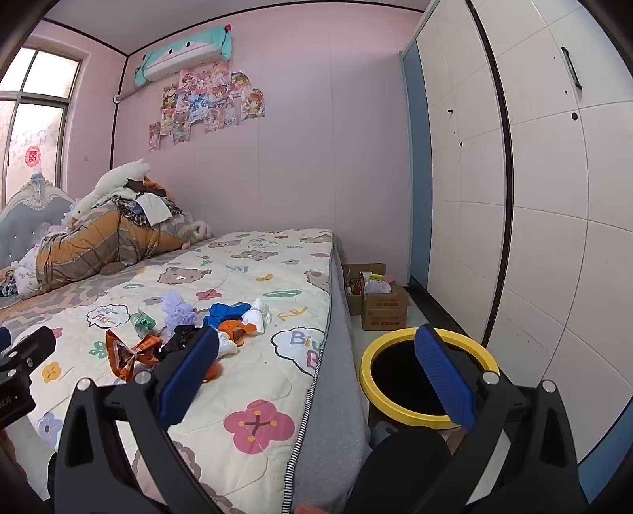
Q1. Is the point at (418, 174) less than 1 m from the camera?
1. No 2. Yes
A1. 1.

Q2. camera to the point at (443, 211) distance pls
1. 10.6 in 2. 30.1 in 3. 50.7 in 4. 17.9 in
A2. 3.

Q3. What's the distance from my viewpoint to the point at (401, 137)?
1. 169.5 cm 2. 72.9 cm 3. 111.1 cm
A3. 1.

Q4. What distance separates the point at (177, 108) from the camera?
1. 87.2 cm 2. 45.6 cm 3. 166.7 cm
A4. 3.

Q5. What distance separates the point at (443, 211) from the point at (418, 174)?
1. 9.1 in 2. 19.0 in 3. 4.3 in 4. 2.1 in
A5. 2.

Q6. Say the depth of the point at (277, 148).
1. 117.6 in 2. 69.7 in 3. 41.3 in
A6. 2.

